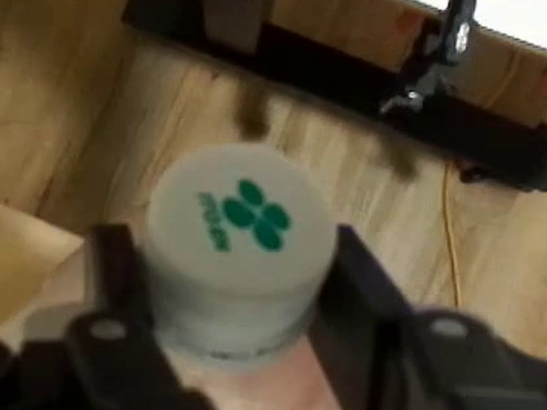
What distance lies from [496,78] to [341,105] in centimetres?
25.9

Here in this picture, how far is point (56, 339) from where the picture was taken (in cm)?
13.1

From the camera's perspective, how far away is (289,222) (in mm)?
156

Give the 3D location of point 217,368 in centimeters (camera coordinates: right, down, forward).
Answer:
(-1.0, 2.7, 16.0)

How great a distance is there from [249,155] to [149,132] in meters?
1.362

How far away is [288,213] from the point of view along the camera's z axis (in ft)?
0.516

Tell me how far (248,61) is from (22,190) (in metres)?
0.415

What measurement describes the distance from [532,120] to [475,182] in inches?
5.03

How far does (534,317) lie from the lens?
1504mm

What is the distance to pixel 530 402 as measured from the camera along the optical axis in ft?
0.367

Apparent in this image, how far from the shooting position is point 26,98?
150.4 cm

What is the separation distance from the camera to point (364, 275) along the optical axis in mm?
154

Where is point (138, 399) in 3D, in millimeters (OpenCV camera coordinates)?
(-15, 21, 104)

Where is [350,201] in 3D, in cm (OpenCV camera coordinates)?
(11.1, -0.5, 151.1)

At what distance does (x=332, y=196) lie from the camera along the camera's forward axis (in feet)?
4.959

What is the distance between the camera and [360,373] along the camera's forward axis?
0.147 metres

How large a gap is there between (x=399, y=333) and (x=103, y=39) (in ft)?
4.716

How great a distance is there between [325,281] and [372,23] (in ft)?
4.643
